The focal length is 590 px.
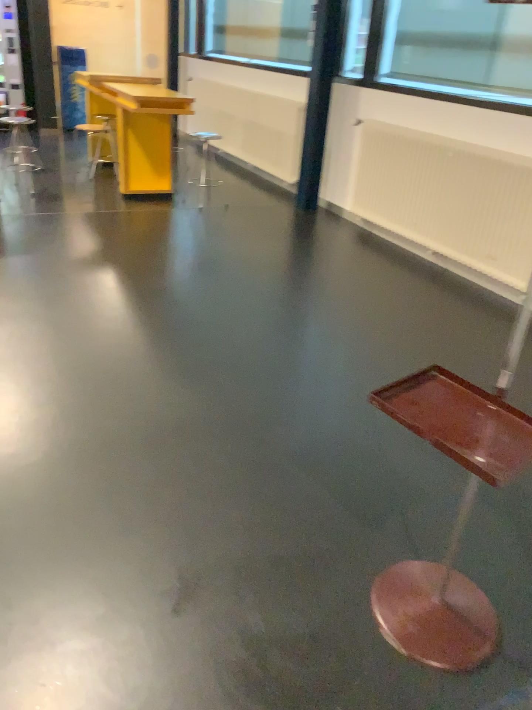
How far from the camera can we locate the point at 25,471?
1986 millimetres

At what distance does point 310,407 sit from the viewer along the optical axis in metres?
2.47

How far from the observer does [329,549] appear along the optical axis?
5.85 ft

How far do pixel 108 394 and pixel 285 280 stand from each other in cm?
167

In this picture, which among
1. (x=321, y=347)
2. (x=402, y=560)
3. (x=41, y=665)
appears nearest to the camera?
(x=41, y=665)

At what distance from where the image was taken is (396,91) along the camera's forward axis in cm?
442

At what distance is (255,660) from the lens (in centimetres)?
144

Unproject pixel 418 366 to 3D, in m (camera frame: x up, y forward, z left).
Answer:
(-0.09, 2.88, -0.75)

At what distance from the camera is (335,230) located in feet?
16.1

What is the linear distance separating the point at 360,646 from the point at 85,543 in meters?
0.82

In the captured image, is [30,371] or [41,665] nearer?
[41,665]

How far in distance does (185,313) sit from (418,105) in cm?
245

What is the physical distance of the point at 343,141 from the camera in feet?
16.4

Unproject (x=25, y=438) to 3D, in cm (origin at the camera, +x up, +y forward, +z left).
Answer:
(-33, 215, 87)

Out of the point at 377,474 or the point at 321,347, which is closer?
the point at 377,474

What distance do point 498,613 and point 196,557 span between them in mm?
859

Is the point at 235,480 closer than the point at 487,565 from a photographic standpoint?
No

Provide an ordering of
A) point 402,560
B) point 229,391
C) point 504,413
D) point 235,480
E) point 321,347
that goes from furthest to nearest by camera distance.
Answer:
point 321,347 → point 229,391 → point 235,480 → point 402,560 → point 504,413

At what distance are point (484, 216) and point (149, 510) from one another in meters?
2.93

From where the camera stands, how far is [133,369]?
265 centimetres

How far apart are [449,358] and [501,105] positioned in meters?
1.82

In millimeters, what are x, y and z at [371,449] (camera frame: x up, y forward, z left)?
(-391, 2256, -408)

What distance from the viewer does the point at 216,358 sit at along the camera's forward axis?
2.80m
